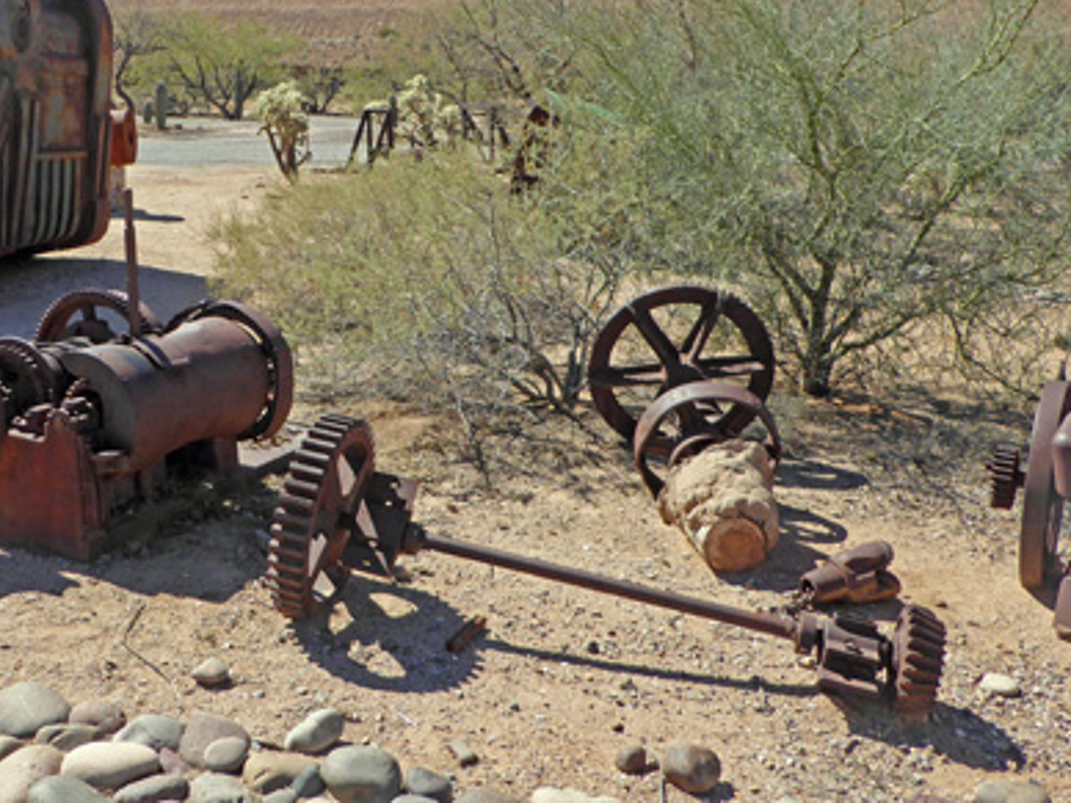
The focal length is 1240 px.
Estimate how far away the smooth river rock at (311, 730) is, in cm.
322.3
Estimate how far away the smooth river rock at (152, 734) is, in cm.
322.9
